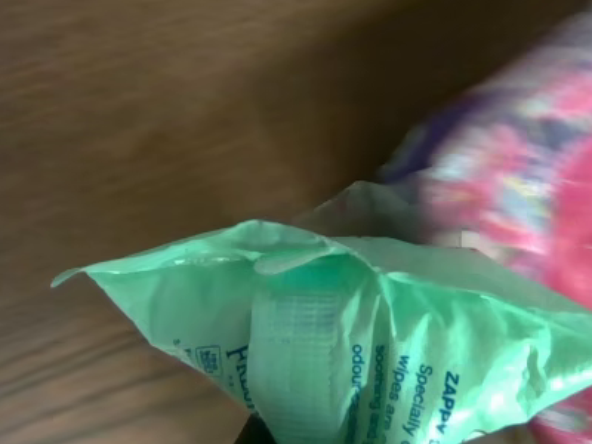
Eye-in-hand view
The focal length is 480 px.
closer one? point <136, 270> / point <284, 21>
Answer:
point <136, 270>
What's the depth of point <505, 381> in this frame in centimeters? Roughly is fine. Leave out the unit.
Answer:
7
Give me the depth of point <545, 107>. (Unit: centimeters) Roughly is fine. Leave out the unit.
Answer:
10
Estimate the real-world distance between point <284, 21> and point <19, 61>. (Unit: centimeters) Roughly is fine. Leave out the unit.
Answer:
8
What depth would a depth sensor at the camera report for point <184, 77> in centimeters? Roughly is fine. Leave out the unit.
Answer:
15
Checking: how far is point <228, 184> from my camera right now in centimeters? Roughly is fine. Leave out the unit.
Answer:
15
What's the depth to point <19, 61> in centimeters? Roughly is fine. Leave out the unit.
Answer:
14
